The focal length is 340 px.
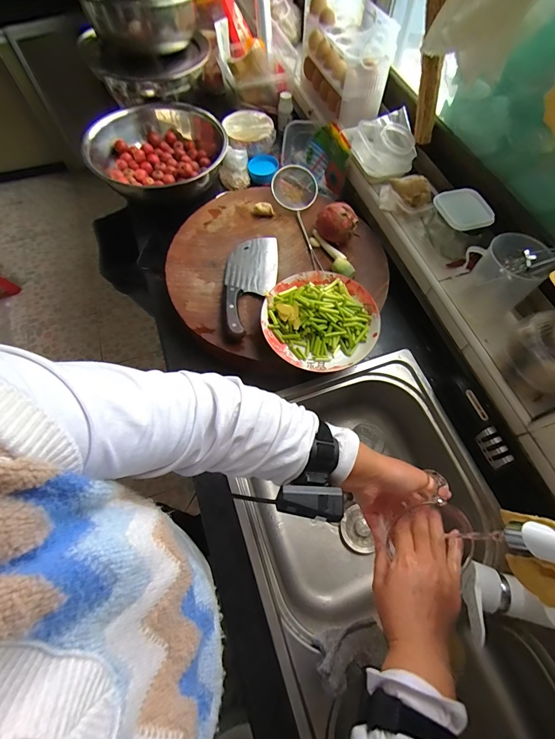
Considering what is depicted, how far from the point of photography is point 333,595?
587 mm

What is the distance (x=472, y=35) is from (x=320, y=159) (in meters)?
0.361

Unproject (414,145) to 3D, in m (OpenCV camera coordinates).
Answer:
(0.274, -0.445, 0.659)

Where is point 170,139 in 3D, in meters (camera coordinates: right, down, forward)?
(-0.256, -0.551, 0.812)

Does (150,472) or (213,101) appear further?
(213,101)

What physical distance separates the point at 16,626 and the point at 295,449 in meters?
0.244

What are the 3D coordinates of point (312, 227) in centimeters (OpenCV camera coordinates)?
(7.3, -29.4, 69.3)

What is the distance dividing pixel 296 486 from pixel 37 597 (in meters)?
0.240

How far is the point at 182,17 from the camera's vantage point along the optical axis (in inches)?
29.50

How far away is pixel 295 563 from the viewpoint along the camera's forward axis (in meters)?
0.620

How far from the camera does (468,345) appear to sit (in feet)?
1.823

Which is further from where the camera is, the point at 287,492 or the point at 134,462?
the point at 287,492

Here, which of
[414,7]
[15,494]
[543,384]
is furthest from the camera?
[414,7]

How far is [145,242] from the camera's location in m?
0.762

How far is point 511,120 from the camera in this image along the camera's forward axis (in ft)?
2.729

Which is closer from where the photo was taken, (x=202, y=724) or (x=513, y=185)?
(x=202, y=724)

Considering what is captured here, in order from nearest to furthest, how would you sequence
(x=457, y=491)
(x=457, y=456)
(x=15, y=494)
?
(x=15, y=494) < (x=457, y=456) < (x=457, y=491)

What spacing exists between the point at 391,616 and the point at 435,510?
0.463 ft

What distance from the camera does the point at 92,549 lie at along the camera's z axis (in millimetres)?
204

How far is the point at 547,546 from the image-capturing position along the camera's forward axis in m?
0.244

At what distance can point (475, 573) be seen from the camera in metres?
0.428

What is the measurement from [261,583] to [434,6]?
954mm

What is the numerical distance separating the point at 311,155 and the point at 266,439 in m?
0.741
